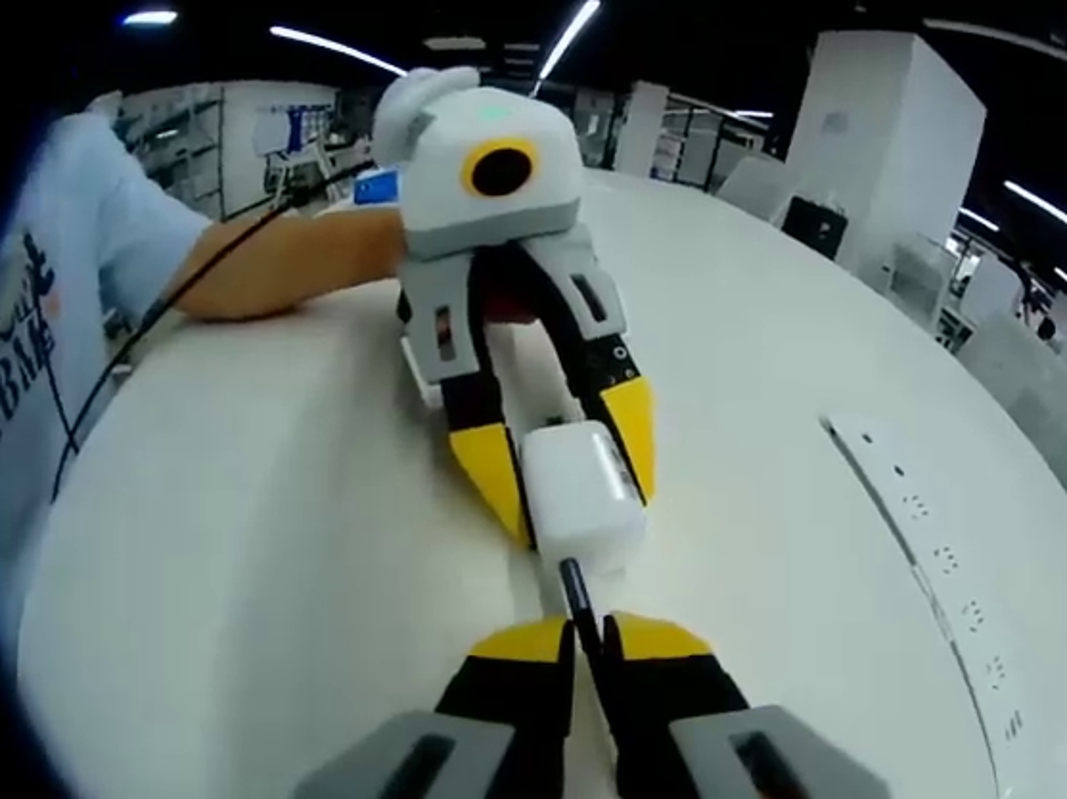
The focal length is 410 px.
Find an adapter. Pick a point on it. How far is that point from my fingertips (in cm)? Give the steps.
Where the fingertips would meet: pixel (621, 609), depth ~ 12.8 cm
Adapter: pixel (583, 489), depth ~ 13.6 cm
Forward = object depth - fingertip depth = 13.6 - 12.8 = 0.8 cm
Right of the fingertips ~ -1.3 cm
Down from the fingertips ~ -4.0 cm
Straight-line distance = sqrt(forward**2 + right**2 + down**2) = sqrt(0.8**2 + (-1.3)**2 + (-4.0)**2) = 4.3 cm
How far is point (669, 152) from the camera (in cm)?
475.2
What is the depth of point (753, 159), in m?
1.35
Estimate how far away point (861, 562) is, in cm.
17.0
